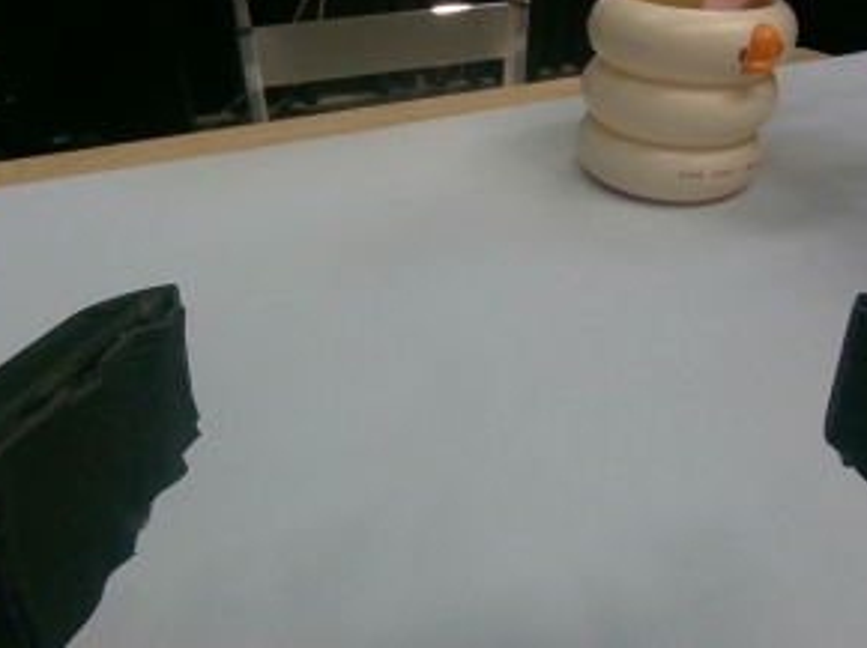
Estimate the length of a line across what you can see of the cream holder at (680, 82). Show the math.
Physical size ~ 9.5 cm
Edges: (584, 72), (769, 110)
Apparent size = sqrt((769 - 584)**2 + (110 - 72)**2) = 189 px
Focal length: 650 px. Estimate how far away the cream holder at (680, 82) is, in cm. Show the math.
Distance from the camera = focal length * physical size / apparent size = 650 * 9.5 / 189 = 32.7 cm
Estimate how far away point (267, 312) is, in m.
0.27
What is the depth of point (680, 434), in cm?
21.8
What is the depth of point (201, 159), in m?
0.40
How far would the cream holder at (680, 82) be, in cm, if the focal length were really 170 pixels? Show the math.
Distance from the camera = focal length * physical size / apparent size = 170 * 9.5 / 189 = 8.5 cm
